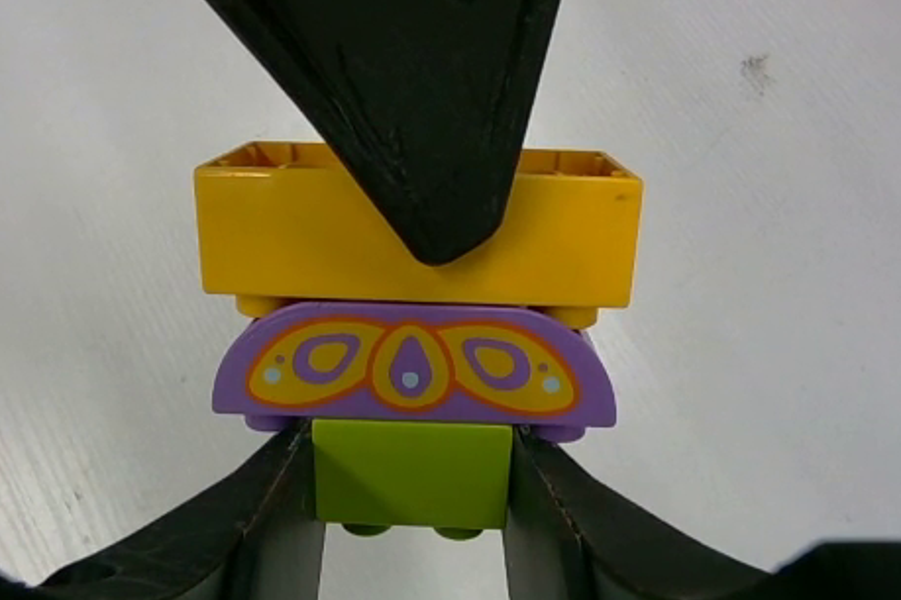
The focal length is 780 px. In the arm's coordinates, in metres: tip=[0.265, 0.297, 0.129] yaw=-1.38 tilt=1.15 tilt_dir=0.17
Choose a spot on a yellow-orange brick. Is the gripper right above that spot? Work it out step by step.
Yellow-orange brick: pixel (320, 242)
Going straight down, the gripper lands at: (411, 430)
Gap right in the picture: about -0.014 m
Gap up in the picture: about 0.020 m
Picture right, in the arm's axes = (cos(yaw), sin(yaw)) = (cos(-1.38), sin(-1.38)) = (0.190, -0.982)
Picture up, in the arm's axes = (-sin(yaw), cos(yaw)) = (0.982, 0.190)
Move = gap right * picture right + gap up * picture up = -0.014 * (0.190, -0.982) + 0.020 * (0.982, 0.190) = (0.017, 0.018) m
Goal = tip + move = (0.265, 0.297) + (0.017, 0.018) = (0.282, 0.315) m
Distance to move = sqrt(0.017^2 + 0.018^2) = 0.025 m
Lined up (within 0.02 m)? 0.025 >= 0.02, so no
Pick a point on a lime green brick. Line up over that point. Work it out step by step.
Lime green brick: pixel (411, 473)
Going straight down, the gripper lands at: (411, 430)
Gap right in the picture: about 0.000 m
Gap up in the picture: about -0.011 m
Picture right, in the arm's axes = (cos(yaw), sin(yaw)) = (cos(-1.38), sin(-1.38)) = (0.190, -0.982)
Picture up, in the arm's axes = (-sin(yaw), cos(yaw)) = (0.982, 0.190)
Move = gap right * picture right + gap up * picture up = 0.000 * (0.190, -0.982) + (-0.011) * (0.982, 0.190) = (-0.011, -0.002) m
Goal = tip + move = (0.265, 0.297) + (-0.011, -0.002) = (0.254, 0.295) m
Distance to move = sqrt((-0.011)^2 + (-0.002)^2) = 0.011 m
Lined up before the move (within 0.02 m)? 0.011 < 0.02, so yes
